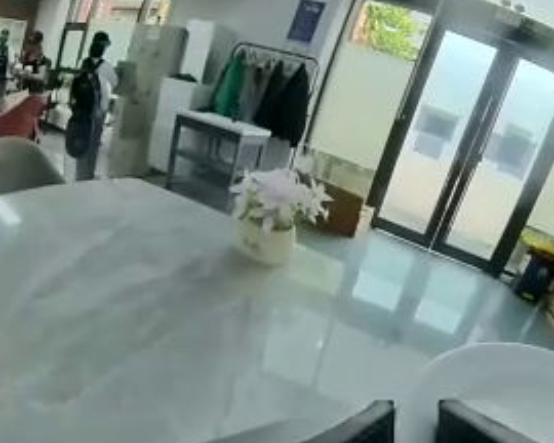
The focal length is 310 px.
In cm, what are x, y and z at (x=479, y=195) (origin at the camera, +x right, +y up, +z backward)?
(200.8, 30.9, -270.1)

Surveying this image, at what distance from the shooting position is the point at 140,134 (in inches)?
147.19

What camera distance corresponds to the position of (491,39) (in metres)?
2.37

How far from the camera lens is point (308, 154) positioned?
11.564 ft

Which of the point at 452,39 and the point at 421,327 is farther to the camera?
the point at 452,39

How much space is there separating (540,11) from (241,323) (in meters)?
3.77

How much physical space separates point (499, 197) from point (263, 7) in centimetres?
322.2

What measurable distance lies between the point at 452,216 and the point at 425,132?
36.79 inches

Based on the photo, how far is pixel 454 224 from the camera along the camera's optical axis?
287.7 cm

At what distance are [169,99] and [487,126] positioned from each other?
3.30m

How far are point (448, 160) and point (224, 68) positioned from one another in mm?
2460

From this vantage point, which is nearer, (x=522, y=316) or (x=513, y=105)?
(x=522, y=316)

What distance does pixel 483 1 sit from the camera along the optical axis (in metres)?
2.31

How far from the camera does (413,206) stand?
3.06m

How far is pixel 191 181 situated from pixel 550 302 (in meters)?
3.64

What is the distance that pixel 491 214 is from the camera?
8.732 ft

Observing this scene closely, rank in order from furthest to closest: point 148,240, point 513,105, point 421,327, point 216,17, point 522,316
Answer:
point 216,17 → point 513,105 → point 522,316 → point 148,240 → point 421,327

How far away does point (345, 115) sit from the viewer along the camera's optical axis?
3.25 m

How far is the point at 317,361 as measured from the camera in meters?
0.42

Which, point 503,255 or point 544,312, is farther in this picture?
point 503,255

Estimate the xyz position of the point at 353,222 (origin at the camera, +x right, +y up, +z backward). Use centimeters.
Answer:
(69.7, -0.4, -284.7)

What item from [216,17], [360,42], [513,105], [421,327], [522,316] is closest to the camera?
[421,327]

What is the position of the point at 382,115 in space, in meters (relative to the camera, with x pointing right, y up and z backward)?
(1.028, 1.127, -3.056)
